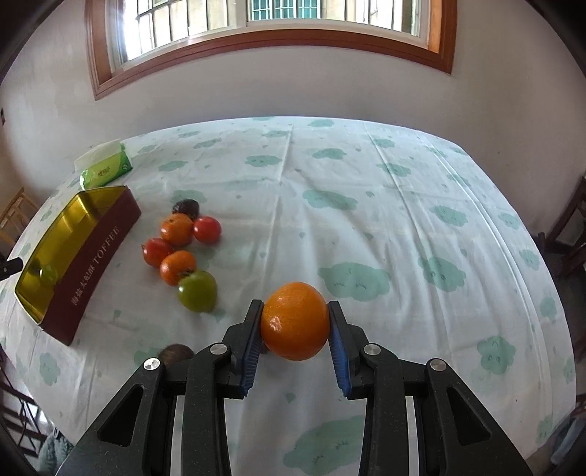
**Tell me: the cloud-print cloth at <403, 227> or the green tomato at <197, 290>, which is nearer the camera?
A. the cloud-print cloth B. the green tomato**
B

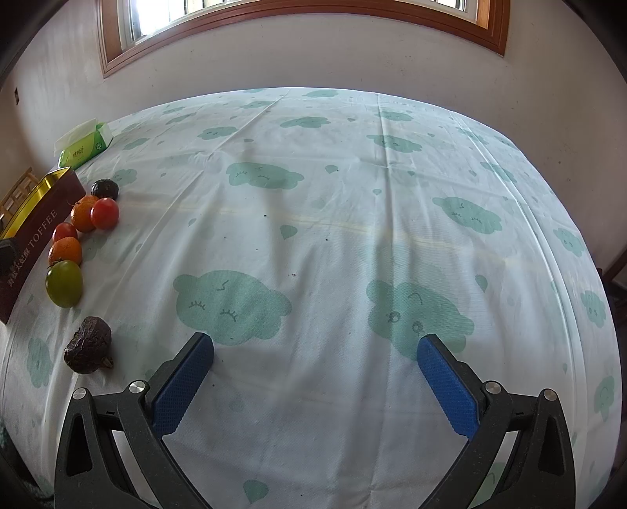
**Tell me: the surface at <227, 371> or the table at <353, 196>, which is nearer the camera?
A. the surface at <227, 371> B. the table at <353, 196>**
A

